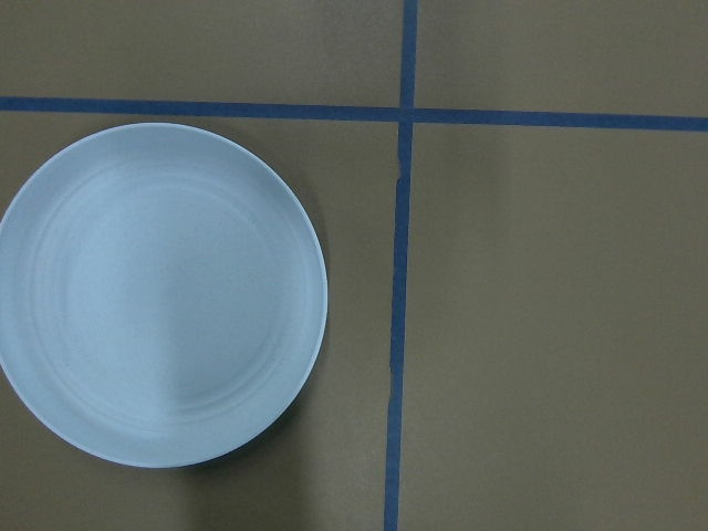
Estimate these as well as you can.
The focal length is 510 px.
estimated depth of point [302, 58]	36 centimetres
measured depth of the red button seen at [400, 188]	Not visible
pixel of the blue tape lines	[399, 277]
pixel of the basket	Not visible
